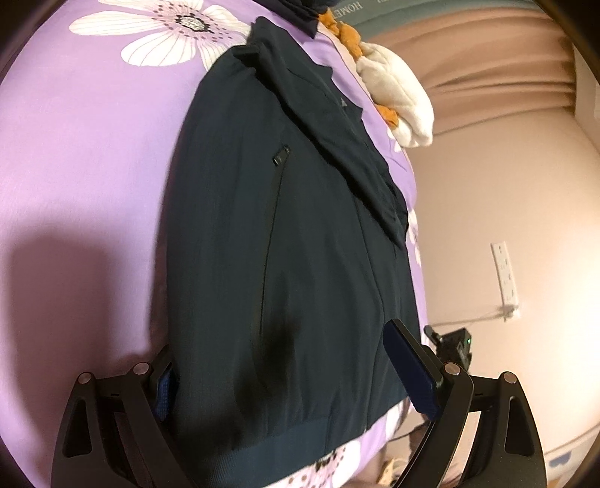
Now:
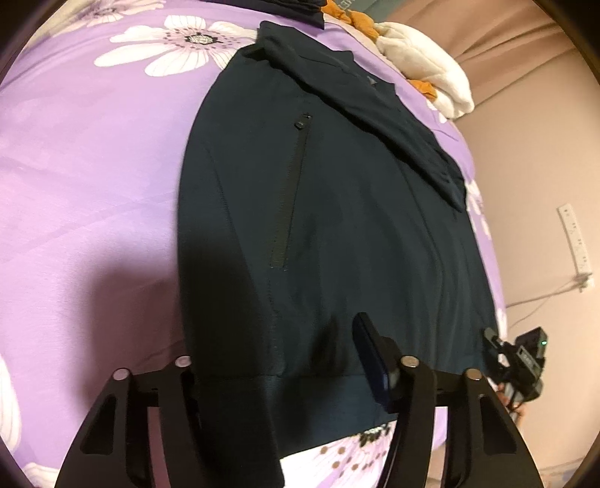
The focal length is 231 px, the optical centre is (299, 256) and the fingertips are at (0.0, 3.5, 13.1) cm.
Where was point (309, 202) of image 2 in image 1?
[281, 258]
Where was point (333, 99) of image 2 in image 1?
[309, 128]
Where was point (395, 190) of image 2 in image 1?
[351, 236]
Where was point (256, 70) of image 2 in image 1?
[242, 80]
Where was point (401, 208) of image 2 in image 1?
[355, 256]
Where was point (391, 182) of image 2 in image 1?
[349, 227]
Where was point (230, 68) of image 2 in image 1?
[216, 71]
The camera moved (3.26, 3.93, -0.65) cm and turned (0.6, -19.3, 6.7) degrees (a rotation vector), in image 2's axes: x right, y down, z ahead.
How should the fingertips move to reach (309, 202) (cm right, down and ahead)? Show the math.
Match in image 1: (281, 258)
Lens distortion: small
Corrected for the turn = (281, 258) rotated by (-0.6, 19.3, -6.7) degrees = (361, 258)
Shift in y = 258 - 202 = 56 px
Pixels from centre = 258 - 256 = 2 px
Depth = (focal length × move down - pixels from centre × move ahead) / shift = (231 × 3.93 - 2 × (-0.65)) / 56 = (907.83 - (-1.3)) / 56 = 909.13 / 56 = 16.2 cm
Right of the camera = (x - centre x) × depth / focal length = (309 - 299) × 16.2 / 231 = 0.7 cm
Down from the camera = (y - centre y) × depth / focal length = (202 - 256) × 16.2 / 231 = -3.8 cm
From the fingertips = (right, down, depth) - fingertips = (0.7, -3.8, 16.2) - (0.0, 3.5, 13.1) = (0.7, -7.3, 3.1) cm
Would the fingertips close on that exact spot? no
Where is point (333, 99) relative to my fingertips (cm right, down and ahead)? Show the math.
Match in image 1: (309, 128)
Lens distortion: too large to triangulate
Depth ≈ 23.4 cm
Right of the camera ≈ 4.2 cm
Down from the camera ≈ -19.3 cm
From the fingertips = (right, down, depth) - fingertips = (4.2, -19.3, 23.4) - (0.0, 3.5, 13.1) = (4.2, -22.8, 10.3) cm
Would the fingertips close on that exact spot? no
